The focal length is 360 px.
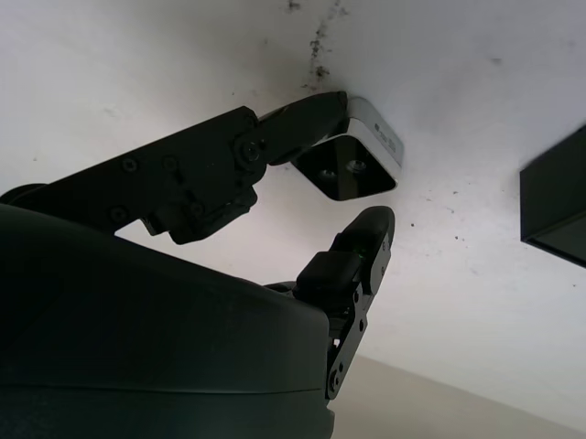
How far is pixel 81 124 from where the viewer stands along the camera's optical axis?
0.241 meters

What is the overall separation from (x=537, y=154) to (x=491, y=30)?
62 mm

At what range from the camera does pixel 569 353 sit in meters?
0.327

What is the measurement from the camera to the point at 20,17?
7.06 inches

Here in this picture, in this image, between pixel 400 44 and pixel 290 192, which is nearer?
pixel 400 44

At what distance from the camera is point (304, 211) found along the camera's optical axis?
255mm

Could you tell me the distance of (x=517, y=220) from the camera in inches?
7.65

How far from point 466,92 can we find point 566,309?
0.694ft

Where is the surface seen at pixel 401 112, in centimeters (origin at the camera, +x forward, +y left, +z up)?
(15.7, -4.4, 4.8)

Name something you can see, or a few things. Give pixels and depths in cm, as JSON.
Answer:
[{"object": "open box", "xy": [558, 204], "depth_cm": 12.8}]

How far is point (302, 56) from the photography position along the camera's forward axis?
14.9cm

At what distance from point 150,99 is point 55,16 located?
54mm

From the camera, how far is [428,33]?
0.126 m

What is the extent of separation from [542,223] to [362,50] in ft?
0.310

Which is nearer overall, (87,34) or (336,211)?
(87,34)

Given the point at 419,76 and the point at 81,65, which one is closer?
the point at 419,76

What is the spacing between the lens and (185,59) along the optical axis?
0.170m

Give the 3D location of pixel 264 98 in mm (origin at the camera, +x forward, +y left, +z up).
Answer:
(175, 18, 59)
